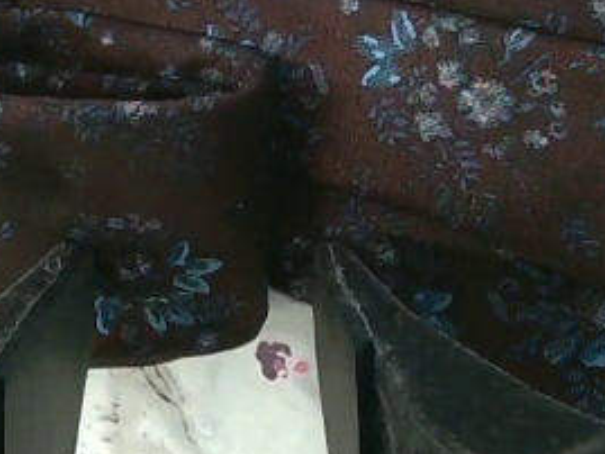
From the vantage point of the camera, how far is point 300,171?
15.3 cm

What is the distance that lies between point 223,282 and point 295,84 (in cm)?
3.6

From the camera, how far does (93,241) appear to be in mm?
143

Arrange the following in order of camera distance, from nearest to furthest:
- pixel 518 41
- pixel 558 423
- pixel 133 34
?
pixel 558 423 → pixel 518 41 → pixel 133 34

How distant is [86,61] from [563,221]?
0.301 feet

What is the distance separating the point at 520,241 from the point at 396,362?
0.157ft

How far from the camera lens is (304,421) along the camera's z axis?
7.17 inches

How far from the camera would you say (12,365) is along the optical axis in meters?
0.093

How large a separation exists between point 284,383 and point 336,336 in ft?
0.221

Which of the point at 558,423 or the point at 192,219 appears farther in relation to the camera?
the point at 192,219

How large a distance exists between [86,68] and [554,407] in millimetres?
115

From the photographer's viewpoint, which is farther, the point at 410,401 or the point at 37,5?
the point at 37,5

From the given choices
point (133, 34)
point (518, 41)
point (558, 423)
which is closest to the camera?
point (558, 423)

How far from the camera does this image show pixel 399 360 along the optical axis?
0.308 feet

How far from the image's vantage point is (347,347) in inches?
4.12

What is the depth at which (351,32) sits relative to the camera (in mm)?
139

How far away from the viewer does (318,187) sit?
0.153 metres

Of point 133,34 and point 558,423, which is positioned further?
point 133,34

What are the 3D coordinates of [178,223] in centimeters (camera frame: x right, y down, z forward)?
(-2.0, -0.1, 14.3)

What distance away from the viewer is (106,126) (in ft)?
0.437

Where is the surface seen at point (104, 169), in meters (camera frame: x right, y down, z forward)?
(-0.031, -0.009, 0.137)

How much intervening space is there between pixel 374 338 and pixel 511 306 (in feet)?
0.162

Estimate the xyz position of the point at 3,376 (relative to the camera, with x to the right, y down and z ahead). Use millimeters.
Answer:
(-30, 15, 89)
